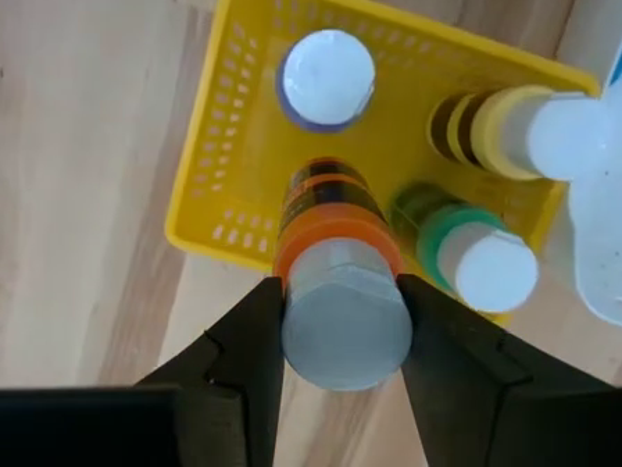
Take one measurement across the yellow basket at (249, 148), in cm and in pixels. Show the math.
Real size ≈ 15.3 cm
Edge pixels: (196, 102), (560, 198)
Size in the image = √((560 − 196)² + (198 − 102)²) = 376 px
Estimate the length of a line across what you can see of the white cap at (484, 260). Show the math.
Real size ≈ 3.2 cm
Edge pixels: (455, 228), (521, 302)
Size in the image = √((521 − 455)² + (302 − 228)²) = 99 px
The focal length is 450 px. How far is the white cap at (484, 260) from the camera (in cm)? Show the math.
Distance = focal length × real size ÷ size in the image = 450 × 3.2 ÷ 99 = 14.5 cm
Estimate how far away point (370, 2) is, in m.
0.168
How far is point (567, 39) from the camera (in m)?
0.219
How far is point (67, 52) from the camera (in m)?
0.225
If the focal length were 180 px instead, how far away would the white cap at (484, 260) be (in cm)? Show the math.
Distance = focal length × real size ÷ size in the image = 180 × 3.2 ÷ 99 = 5.8 cm
